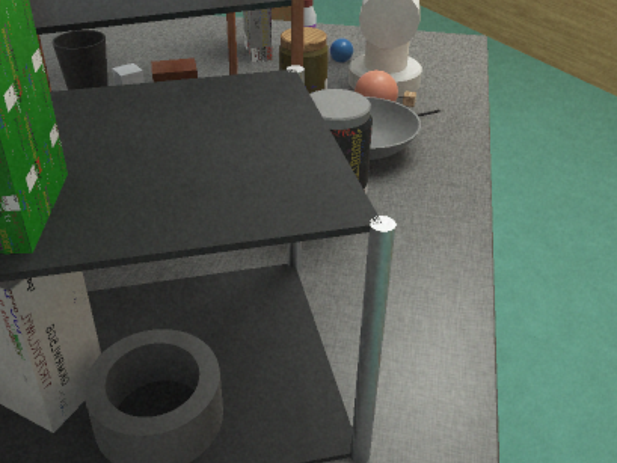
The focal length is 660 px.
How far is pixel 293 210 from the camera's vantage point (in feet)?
1.366

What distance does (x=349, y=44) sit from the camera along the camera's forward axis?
116.6 cm

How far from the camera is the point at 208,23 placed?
4.436 feet

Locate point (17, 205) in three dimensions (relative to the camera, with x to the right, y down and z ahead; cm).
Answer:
(-16.1, -1.4, 35.6)

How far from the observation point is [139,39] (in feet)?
4.181

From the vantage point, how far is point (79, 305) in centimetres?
52.9

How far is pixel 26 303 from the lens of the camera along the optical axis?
47.3 cm

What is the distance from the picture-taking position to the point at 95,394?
0.523 m

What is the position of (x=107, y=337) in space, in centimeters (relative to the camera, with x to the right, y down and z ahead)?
(-19.5, 10.2, 63.7)

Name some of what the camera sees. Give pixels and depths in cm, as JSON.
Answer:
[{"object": "box", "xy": [26, 343], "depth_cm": 48.6}]

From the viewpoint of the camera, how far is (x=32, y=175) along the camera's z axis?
37.6 centimetres
